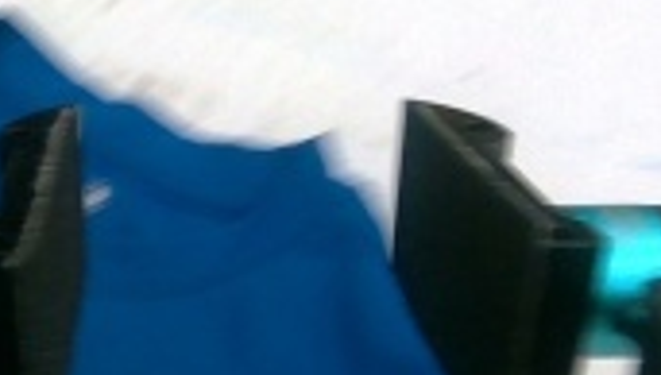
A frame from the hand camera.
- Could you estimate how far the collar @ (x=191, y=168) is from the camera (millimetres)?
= 230
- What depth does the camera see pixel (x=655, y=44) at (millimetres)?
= 279
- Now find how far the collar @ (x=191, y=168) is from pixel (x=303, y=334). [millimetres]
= 60
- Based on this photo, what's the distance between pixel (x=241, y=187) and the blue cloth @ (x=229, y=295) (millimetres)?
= 35
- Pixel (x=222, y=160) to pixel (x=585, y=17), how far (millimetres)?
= 129
